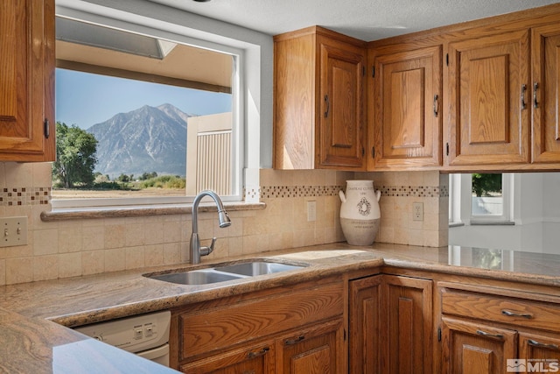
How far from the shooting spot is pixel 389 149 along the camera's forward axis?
10.5 feet

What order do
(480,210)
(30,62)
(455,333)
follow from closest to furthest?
(30,62) → (455,333) → (480,210)

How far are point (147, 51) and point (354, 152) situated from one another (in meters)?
1.31

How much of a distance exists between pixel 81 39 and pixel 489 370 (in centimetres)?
242

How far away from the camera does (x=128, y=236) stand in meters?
2.49

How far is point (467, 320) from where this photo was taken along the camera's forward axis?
2.57m

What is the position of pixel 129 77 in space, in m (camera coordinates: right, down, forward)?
(-0.75, -0.55, 2.70)

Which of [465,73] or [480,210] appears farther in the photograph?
[480,210]

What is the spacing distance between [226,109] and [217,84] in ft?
0.50

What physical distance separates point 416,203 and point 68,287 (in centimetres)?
215

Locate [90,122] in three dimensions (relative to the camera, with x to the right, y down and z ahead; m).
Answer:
(-0.89, -0.30, 2.53)

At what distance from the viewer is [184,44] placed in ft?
9.48

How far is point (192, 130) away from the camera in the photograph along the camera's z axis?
2.97m

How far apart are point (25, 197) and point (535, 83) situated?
2404mm

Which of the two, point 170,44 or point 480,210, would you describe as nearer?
point 170,44

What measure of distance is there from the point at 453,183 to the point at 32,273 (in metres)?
3.16

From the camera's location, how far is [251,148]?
3.15 meters

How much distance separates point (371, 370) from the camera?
2.81 meters

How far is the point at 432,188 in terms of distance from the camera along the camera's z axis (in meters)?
3.32

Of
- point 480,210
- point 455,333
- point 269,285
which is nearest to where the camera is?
point 269,285

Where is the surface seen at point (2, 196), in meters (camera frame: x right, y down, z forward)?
(-1.08, 0.04, 2.11)

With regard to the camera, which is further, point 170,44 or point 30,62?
point 170,44

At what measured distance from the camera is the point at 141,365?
1061mm
